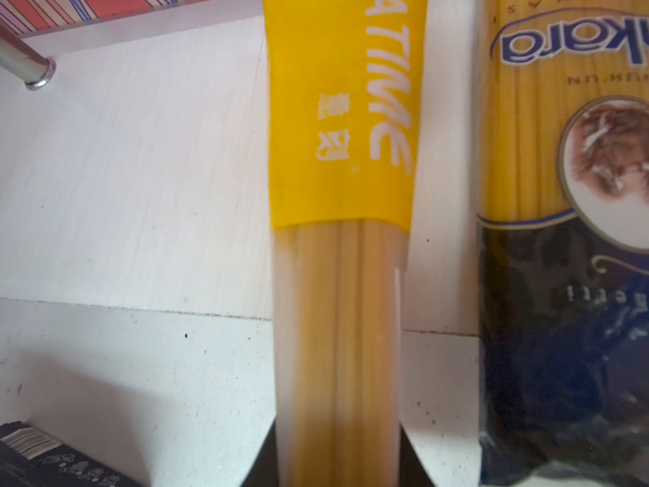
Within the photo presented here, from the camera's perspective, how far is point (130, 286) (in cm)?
16.1

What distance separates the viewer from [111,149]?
197mm

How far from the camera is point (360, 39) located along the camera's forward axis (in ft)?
0.281

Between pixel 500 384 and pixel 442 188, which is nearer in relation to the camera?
pixel 500 384

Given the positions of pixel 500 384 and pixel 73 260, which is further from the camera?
pixel 73 260

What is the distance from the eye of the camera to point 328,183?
0.232ft

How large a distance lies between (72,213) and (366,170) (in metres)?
0.215

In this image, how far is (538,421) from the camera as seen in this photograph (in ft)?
0.266

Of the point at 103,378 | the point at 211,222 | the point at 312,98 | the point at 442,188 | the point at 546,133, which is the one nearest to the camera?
the point at 312,98

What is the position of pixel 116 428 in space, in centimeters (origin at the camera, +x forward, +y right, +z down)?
(20.8, -15.3, 12.8)

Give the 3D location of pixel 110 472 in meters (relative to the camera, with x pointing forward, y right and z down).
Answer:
(0.193, -0.147, 0.147)

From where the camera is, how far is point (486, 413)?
0.301 feet

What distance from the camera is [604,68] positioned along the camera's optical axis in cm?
10.3

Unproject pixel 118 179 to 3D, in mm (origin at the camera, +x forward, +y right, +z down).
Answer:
(187, -137, -40)

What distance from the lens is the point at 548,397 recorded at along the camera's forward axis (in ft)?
0.268

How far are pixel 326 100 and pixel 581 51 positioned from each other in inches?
4.38

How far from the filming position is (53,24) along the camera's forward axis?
0.428 metres

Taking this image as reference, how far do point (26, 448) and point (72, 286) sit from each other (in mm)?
128

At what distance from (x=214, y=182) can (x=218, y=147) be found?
0.077 feet

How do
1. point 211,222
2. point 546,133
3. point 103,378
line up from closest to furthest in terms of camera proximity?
point 546,133 < point 211,222 < point 103,378

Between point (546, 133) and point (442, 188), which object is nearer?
point (546, 133)

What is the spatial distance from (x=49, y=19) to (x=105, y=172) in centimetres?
44.3

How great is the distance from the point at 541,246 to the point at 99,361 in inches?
11.93
